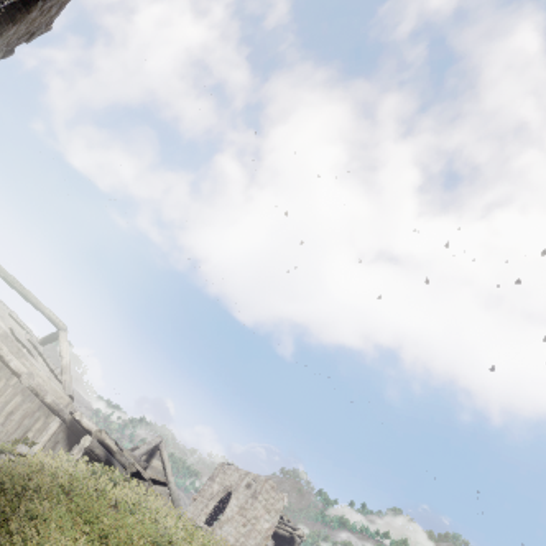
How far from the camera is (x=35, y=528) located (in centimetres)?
547

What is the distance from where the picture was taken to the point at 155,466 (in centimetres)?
2915

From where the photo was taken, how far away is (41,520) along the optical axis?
5.31 metres

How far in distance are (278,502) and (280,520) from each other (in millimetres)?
3332

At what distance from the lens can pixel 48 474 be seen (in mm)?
6475

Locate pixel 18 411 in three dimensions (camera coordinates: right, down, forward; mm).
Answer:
(-9724, 5267, 19027)

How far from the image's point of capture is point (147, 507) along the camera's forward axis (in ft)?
20.5

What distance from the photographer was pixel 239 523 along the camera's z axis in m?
33.5

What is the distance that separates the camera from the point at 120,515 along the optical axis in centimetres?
604

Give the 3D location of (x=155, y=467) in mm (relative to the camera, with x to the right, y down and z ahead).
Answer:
(-6689, 10548, 29067)

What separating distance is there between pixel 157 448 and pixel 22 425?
39.5 ft

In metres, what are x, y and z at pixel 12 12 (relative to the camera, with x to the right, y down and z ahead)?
(-4.81, -4.82, 8.61)

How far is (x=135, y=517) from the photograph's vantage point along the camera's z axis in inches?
241

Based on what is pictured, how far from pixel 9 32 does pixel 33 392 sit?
47.4 feet

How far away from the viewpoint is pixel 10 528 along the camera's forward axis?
532 centimetres
